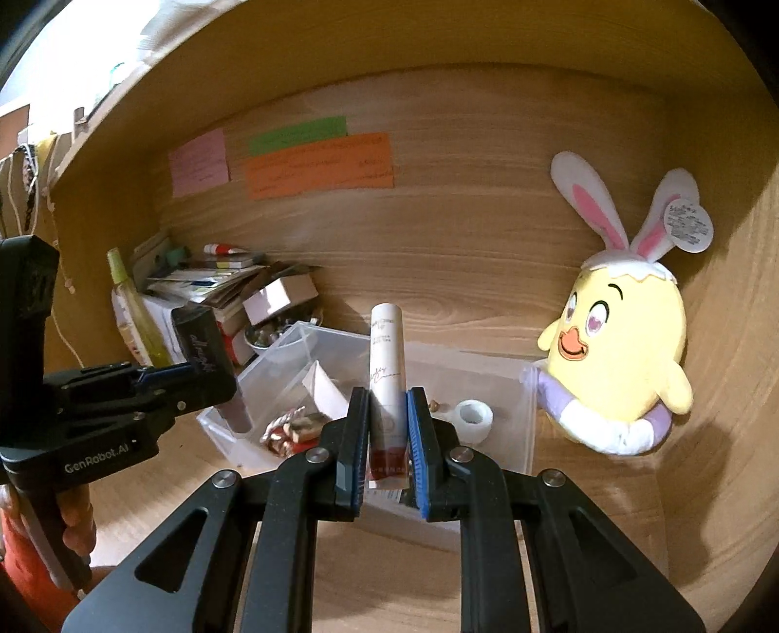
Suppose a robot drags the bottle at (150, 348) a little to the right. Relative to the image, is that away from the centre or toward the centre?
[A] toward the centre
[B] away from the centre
[A] toward the centre
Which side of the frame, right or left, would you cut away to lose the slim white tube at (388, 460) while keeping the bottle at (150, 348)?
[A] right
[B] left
[A] right
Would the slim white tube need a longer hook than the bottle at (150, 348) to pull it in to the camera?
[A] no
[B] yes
[A] no
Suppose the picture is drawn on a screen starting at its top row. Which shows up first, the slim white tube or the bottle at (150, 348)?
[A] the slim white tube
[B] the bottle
[B] the bottle
